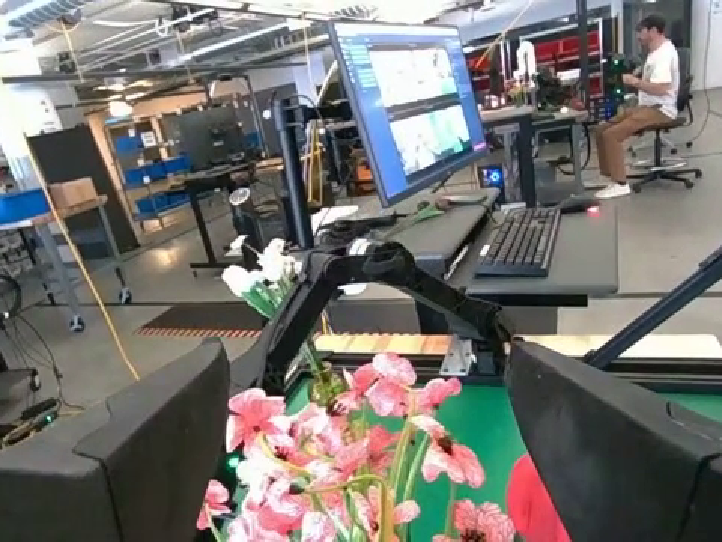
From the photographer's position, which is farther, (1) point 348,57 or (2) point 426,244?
(2) point 426,244

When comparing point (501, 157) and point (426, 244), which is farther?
point (501, 157)

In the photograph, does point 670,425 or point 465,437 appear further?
point 465,437

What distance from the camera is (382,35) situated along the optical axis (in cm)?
118.4

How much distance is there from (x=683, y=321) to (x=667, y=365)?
2009 millimetres

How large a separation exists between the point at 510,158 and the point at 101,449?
408.9cm

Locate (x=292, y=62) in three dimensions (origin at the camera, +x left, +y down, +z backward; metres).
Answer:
(0.802, -2.412, -5.607)

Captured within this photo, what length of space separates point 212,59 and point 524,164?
12.579 ft

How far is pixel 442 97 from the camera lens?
4.634 feet

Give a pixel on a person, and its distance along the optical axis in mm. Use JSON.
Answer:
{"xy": [661, 70], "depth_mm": 4259}

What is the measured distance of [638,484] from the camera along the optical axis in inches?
2.77

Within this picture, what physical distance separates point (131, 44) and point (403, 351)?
5.949 m

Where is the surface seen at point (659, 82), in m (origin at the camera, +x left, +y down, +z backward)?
(-2.491, -1.581, -4.251)

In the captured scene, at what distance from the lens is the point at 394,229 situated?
1.355m

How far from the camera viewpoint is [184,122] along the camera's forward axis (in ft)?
13.479

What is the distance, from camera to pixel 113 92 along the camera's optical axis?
546.9 cm

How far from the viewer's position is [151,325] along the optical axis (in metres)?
3.671

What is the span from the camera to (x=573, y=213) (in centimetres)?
143.6
